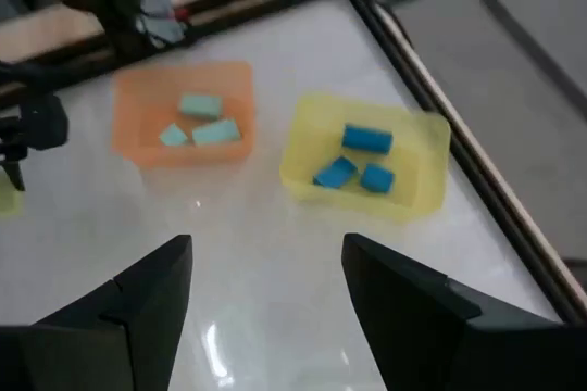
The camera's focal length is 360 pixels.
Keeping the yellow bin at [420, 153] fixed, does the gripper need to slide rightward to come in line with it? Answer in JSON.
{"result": true}
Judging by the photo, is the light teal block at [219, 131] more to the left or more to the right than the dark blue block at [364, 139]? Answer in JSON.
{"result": "left"}
